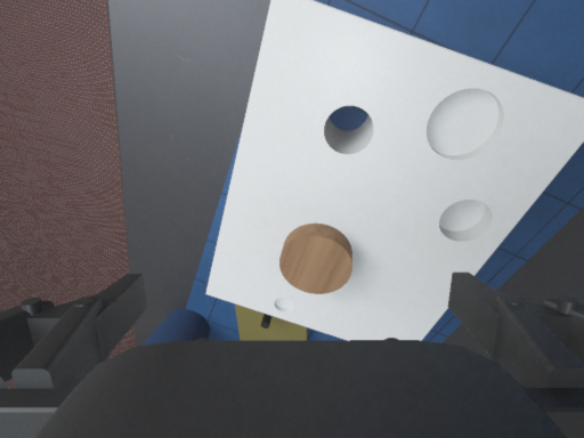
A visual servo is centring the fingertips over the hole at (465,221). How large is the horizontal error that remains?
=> about 81 millimeters
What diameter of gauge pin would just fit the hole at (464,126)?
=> about 33 millimeters
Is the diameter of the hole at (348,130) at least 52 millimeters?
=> no
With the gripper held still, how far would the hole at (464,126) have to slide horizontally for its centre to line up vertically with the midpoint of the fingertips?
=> about 79 millimeters
